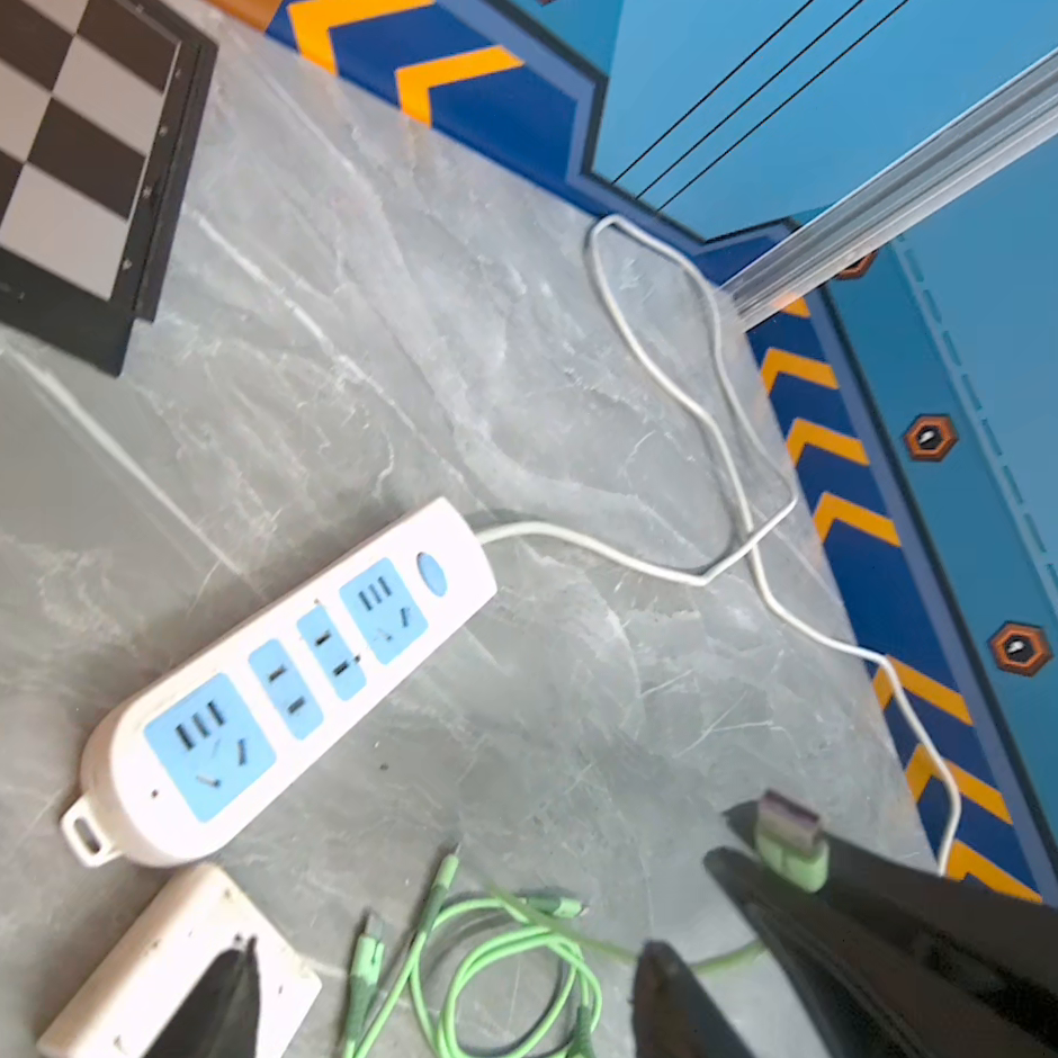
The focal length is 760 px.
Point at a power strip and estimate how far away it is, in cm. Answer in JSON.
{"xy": [206, 745], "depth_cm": 23.9}
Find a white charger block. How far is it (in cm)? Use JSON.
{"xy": [198, 918], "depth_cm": 21.9}
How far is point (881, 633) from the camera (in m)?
0.756
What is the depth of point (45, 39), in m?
0.279
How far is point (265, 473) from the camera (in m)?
0.326
